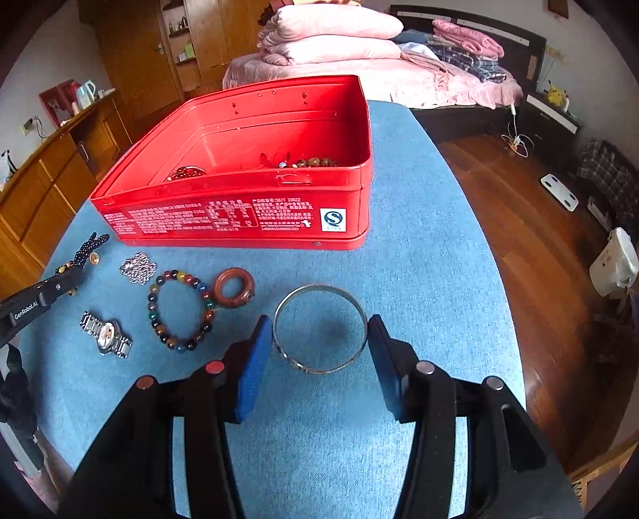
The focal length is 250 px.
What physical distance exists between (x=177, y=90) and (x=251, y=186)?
3893 millimetres

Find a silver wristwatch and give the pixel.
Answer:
(106,333)

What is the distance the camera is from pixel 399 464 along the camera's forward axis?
9.1 centimetres

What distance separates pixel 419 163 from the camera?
23.0 cm

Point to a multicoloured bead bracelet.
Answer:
[180,310]

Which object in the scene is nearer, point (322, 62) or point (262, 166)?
point (262, 166)

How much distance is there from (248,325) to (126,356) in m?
0.107

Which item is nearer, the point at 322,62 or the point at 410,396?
the point at 410,396

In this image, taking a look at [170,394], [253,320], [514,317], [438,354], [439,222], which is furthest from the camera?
[514,317]

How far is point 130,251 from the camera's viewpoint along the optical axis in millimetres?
191

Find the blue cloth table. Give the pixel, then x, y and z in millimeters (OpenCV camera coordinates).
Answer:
(431, 248), at (82, -10, 167)

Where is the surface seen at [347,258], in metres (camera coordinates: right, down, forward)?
(0.018, -0.003, 0.167)

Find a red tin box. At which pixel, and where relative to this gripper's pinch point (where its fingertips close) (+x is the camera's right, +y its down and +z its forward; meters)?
(240,218), offset (-0.053, -0.065, 0.023)

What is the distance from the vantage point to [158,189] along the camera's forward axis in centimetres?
13.3

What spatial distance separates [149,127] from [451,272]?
3.419 m

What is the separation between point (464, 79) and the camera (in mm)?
892

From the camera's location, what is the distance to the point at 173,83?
7.617ft

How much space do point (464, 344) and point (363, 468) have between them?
0.302 ft

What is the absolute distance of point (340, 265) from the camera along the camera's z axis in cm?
16.4

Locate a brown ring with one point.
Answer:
(235, 288)

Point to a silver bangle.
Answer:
[320, 369]

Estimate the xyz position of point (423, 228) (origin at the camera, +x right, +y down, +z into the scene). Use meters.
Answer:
(0.080, -0.026, 0.178)

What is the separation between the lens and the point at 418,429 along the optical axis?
5.2cm
